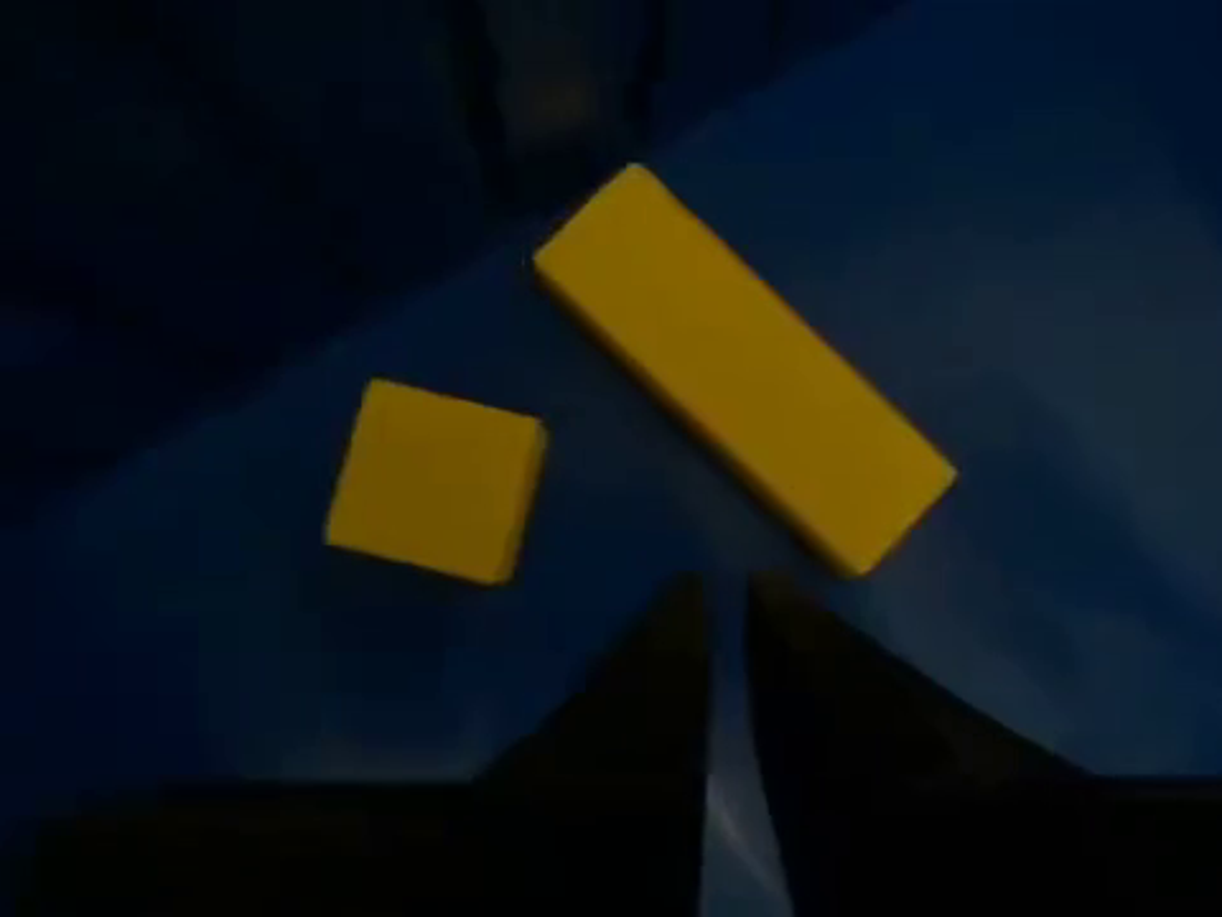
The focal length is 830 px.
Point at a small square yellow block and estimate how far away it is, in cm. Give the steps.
Location: (439, 469)
Endpoints: (415, 563), (458, 398)
Size in the image = √((458 − 415)² + (563 − 398)²) = 171 px
Real size ≈ 2.7 cm
Depth = focal length × real size ÷ size in the image = 830 × 2.7 ÷ 171 = 13.1 cm
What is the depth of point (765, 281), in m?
0.163
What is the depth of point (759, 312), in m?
0.148
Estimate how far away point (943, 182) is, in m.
0.166
